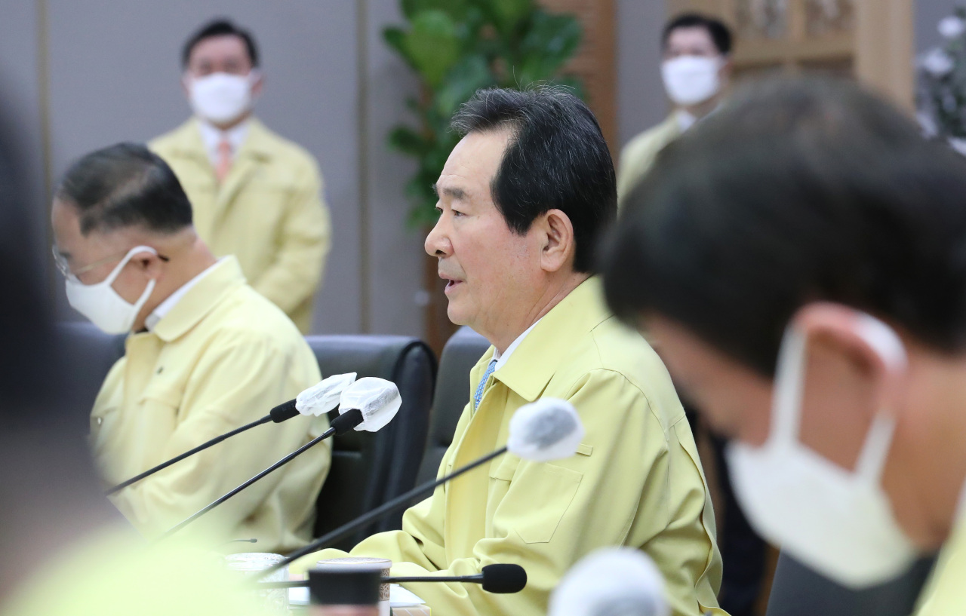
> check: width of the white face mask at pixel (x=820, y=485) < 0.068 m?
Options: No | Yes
No
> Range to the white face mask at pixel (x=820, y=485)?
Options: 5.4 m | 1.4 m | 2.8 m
1.4 m
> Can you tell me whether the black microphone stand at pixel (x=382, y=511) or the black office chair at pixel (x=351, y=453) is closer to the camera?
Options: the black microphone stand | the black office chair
the black microphone stand
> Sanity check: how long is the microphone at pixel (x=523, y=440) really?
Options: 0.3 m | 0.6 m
0.3 m
